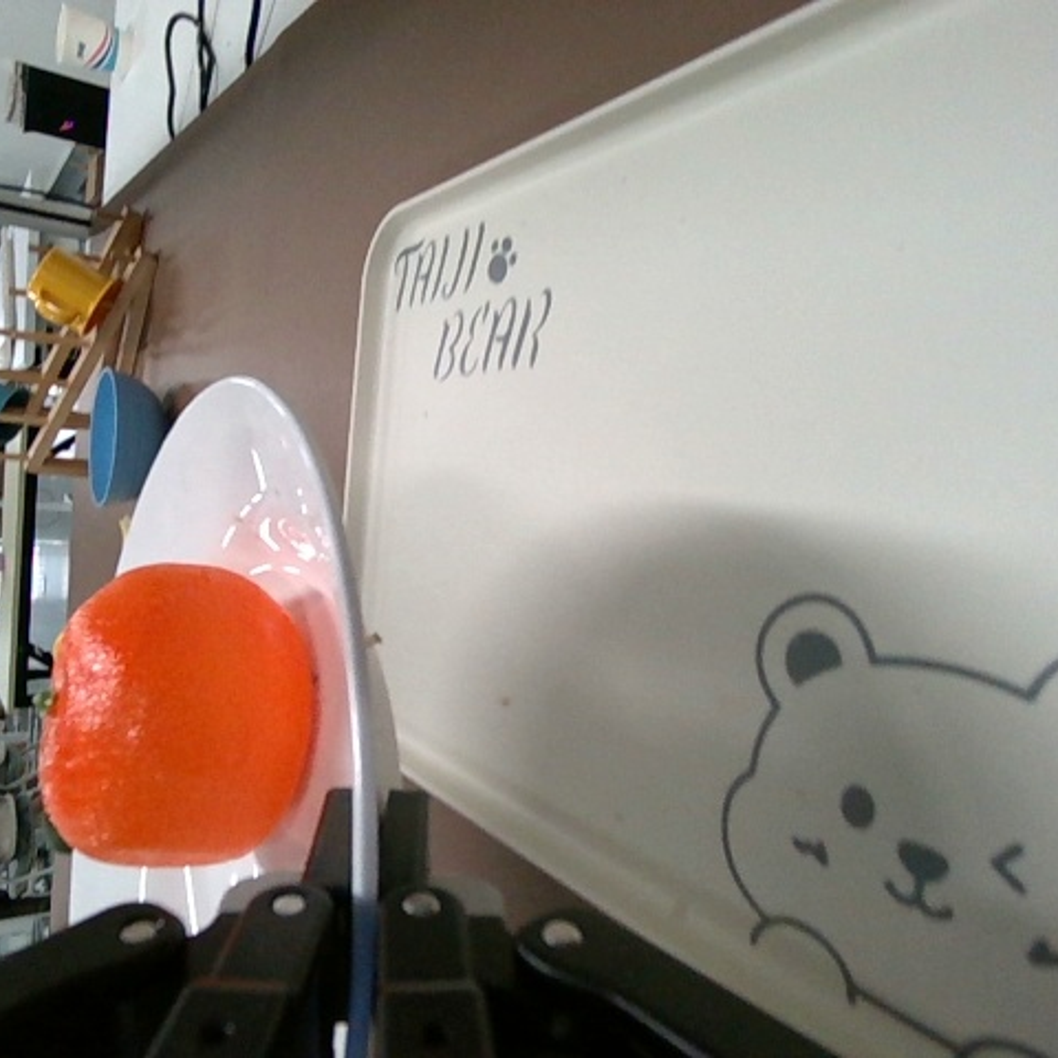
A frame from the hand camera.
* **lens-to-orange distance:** 7.1 inches.
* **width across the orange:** 2.2 inches.
